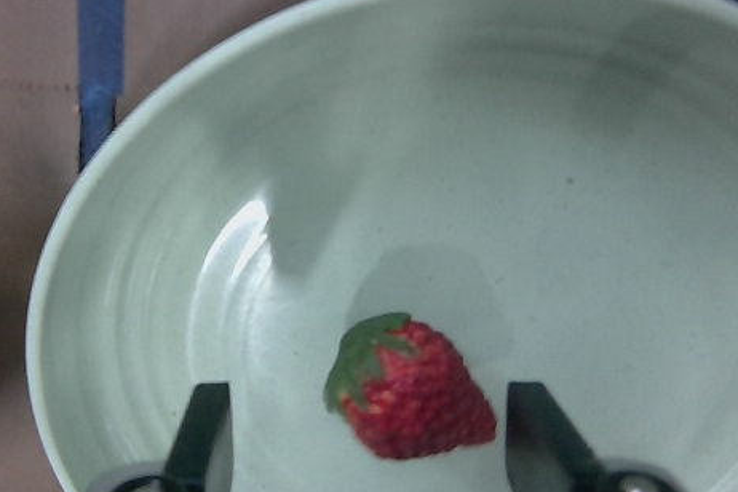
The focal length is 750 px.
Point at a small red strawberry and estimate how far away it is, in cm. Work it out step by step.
Location: (401, 384)
Edge pixels: (360, 323), (436, 453)
Size in pixels = √((436 - 360)² + (453 - 323)²) = 151 px
True size ≈ 3.6 cm
Distance from the camera = focal length · true size / size in pixels = 750 · 3.6 / 151 = 17.9 cm
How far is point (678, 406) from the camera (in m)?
0.180
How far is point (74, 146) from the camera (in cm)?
16.7
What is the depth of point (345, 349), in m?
0.178
